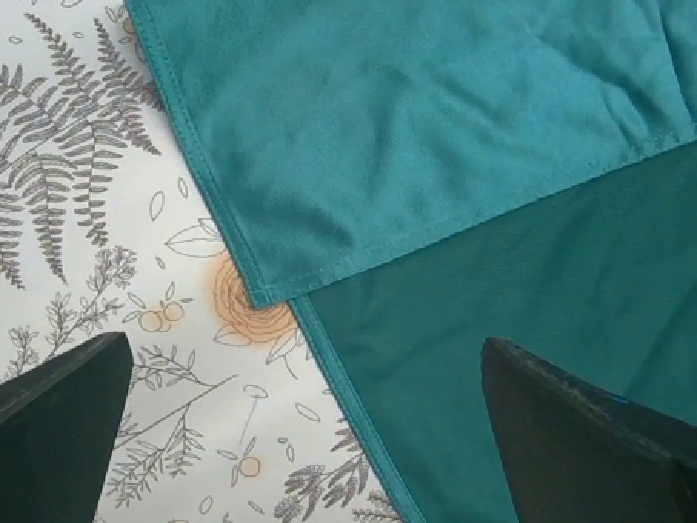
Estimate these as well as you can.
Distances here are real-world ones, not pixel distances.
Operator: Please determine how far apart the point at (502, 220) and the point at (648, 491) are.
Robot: 0.204 m
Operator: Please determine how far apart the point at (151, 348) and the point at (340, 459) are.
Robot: 0.097 m
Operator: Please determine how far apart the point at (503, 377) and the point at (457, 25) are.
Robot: 0.185 m
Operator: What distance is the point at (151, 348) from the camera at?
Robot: 0.254 m
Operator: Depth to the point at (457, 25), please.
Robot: 0.268 m
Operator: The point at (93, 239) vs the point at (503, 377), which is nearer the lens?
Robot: the point at (503, 377)
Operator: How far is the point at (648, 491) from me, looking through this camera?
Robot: 0.078 m
